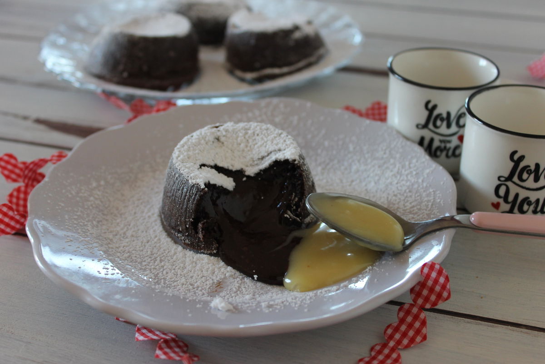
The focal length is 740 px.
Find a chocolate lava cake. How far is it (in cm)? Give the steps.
Location: (238, 197)
Endpoints: (194, 133), (286, 270)
Apparent span = √((286 − 194)² + (270 − 133)²) = 165 px
Physical span ≈ 8.0 cm
Distance = focal length × physical span ÷ apparent span = 740 × 8.0 ÷ 165 = 35.9 cm
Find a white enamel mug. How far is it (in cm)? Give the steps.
Location: (436, 98)
Endpoints: (429, 155), (442, 48)
Apparent span = √((442 − 429)² + (155 − 48)²) = 108 px
Physical span ≈ 5.7 cm
Distance = focal length × physical span ÷ apparent span = 740 × 5.7 ÷ 108 = 39.1 cm
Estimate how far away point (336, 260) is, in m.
0.326
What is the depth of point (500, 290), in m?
0.321
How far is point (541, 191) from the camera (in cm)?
33.8
